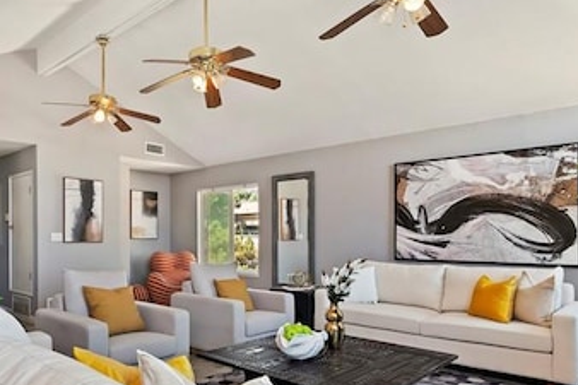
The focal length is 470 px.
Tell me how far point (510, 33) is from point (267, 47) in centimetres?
210

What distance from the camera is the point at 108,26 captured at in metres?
4.41

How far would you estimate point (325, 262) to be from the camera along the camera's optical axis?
6.48m

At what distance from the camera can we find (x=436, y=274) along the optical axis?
4.98 metres

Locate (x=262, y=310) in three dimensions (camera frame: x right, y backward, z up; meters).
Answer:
(-0.29, -4.71, -1.19)

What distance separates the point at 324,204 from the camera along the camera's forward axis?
654 cm

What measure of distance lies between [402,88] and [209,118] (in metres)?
2.67

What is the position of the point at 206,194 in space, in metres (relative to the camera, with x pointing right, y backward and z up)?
(-1.47, -8.08, -0.04)

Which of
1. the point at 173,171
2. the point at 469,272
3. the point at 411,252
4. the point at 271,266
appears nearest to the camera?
the point at 469,272

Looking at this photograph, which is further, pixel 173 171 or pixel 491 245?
pixel 173 171

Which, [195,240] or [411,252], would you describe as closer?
[411,252]

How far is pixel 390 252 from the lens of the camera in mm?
5973

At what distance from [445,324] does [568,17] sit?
2.54 m

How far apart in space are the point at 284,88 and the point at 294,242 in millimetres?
2261

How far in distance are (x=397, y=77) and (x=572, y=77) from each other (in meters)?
1.43

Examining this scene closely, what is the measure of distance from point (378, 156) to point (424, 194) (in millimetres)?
750

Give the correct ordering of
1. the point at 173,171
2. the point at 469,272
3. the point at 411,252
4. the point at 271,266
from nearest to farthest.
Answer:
the point at 469,272
the point at 411,252
the point at 271,266
the point at 173,171

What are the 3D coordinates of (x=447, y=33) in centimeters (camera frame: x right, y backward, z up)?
(127, -442, 132)

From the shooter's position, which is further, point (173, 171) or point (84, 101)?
point (173, 171)

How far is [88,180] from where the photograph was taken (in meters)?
6.21

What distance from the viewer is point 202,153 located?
24.9ft

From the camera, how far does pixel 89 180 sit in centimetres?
623

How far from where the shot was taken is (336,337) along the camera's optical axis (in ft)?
10.7
